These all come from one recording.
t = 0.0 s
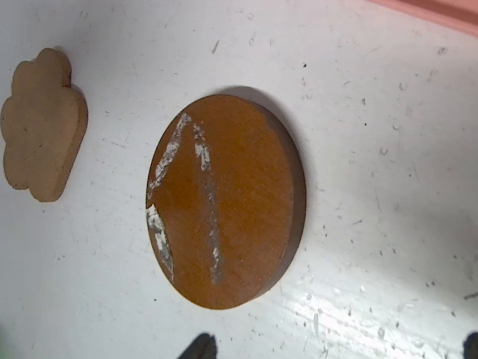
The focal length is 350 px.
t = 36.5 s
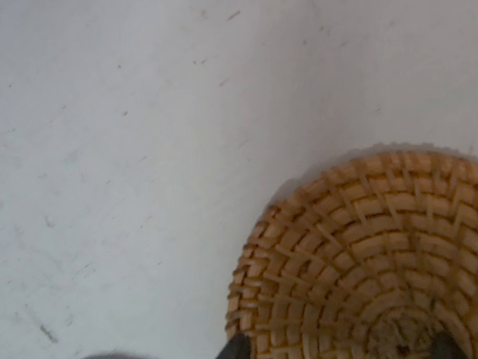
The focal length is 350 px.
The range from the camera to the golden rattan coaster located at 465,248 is 81 millimeters.
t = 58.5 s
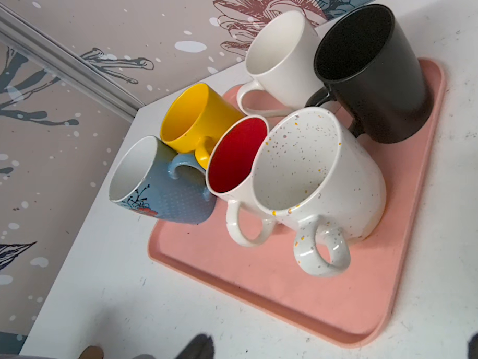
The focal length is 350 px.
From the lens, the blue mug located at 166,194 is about 441 millimeters away.
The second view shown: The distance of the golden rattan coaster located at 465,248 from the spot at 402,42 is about 54 millimeters.
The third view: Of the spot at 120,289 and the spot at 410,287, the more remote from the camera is the spot at 120,289.
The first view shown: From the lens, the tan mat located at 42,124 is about 343 millimeters away.
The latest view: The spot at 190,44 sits 710 millimeters from the camera.
